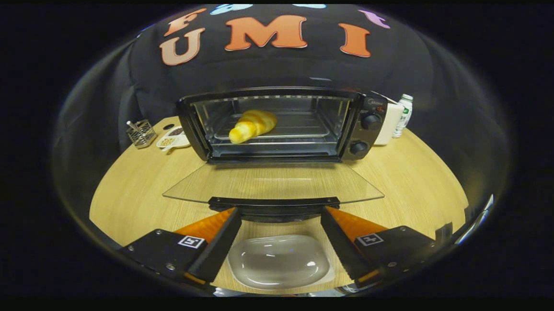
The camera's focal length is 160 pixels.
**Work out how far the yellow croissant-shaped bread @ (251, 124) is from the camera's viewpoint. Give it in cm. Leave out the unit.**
28.4

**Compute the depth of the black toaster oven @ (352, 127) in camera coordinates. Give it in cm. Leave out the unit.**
24.3

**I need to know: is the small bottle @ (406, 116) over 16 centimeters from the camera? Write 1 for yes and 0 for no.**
1

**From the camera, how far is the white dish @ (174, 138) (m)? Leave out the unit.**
0.457

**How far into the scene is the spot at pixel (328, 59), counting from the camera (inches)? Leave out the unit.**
24.6

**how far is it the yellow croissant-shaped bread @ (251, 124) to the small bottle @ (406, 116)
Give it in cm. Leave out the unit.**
49.6

